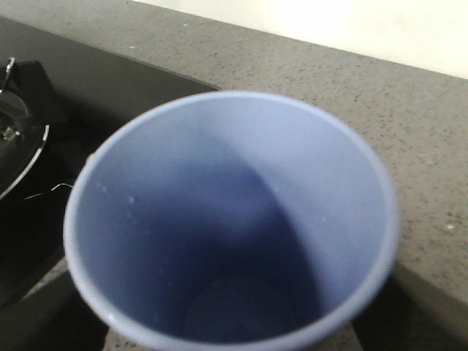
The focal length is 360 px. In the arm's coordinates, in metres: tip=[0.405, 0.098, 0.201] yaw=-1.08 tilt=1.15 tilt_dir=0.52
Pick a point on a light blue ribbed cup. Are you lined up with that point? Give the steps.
Light blue ribbed cup: at (231, 221)
Where the gripper would land, going straight down: (249, 330)
Offset right in the image ≈ -0.003 m
Offset up in the image ≈ 0.024 m
Image right, in the arm's axes = (cos(yaw), sin(yaw)) = (cos(-1.08), sin(-1.08)) = (0.471, -0.882)
Image up, in the arm's axes = (-sin(yaw), cos(yaw)) = (0.882, 0.471)
Move = offset right × image right + offset up × image up = -0.003 × (0.471, -0.882) + 0.024 × (0.882, 0.471) = (0.020, 0.014) m
New position = tip + move = (0.405, 0.098) + (0.020, 0.014) = (0.425, 0.112) m
Distance to move = √(0.020² + 0.014²) = 0.024 m
Lined up (within 0.02 m)? 0.024 ≥ 0.02, so no
